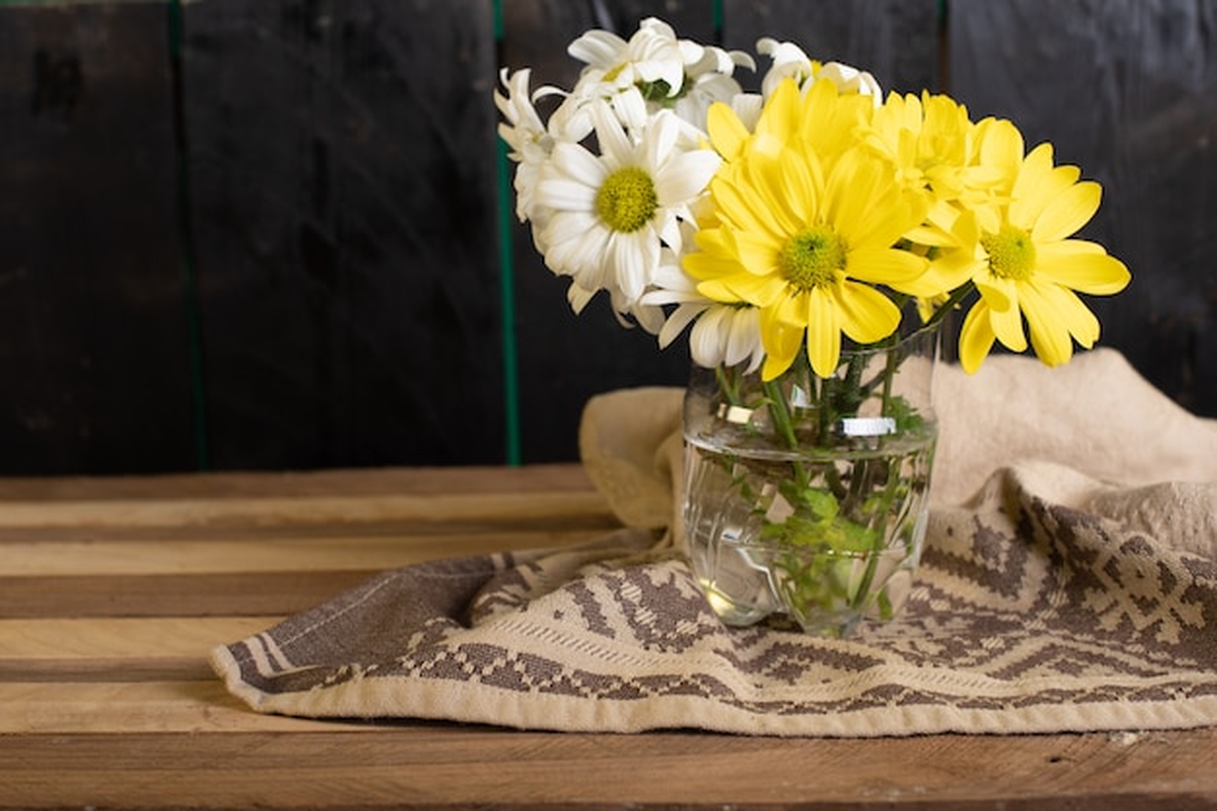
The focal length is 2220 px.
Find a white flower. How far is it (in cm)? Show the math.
Position in the image: (619, 203)
Opposite edges: (572, 275), (673, 115)
Apparent span = sqrt((673 - 572)^2 + (275 - 115)^2) = 189 px
Physical span ≈ 5.9 cm
Depth = focal length * physical span / apparent span = 2220 * 5.9 / 189 = 69.3 cm
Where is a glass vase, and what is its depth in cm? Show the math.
Position in the image: (809, 485)
Opposite edges: (743, 625), (891, 341)
Apparent span = sqrt((891 - 743)^2 + (625 - 341)^2) = 320 px
Physical span ≈ 10.7 cm
Depth = focal length * physical span / apparent span = 2220 * 10.7 / 320 = 74.2 cm
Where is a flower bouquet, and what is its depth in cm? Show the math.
Position in the image: (799, 288)
Opposite edges: (642, 26), (922, 533)
Apparent span = sqrt((922 - 642)^2 + (533 - 26)^2) = 579 px
Physical span ≈ 18.3 cm
Depth = focal length * physical span / apparent span = 2220 * 18.3 / 579 = 70.2 cm
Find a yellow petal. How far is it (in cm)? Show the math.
Position in the image: (1081, 267)
Opposite edges: (1039, 255), (1128, 281)
Apparent span = sqrt((1128 - 1039)^2 + (281 - 255)^2) = 93 px
Physical span ≈ 3.0 cm
Depth = focal length * physical span / apparent span = 2220 * 3.0 / 93 = 71.6 cm
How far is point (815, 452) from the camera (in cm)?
72.9
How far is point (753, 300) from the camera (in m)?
0.674
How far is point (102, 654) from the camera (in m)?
0.785
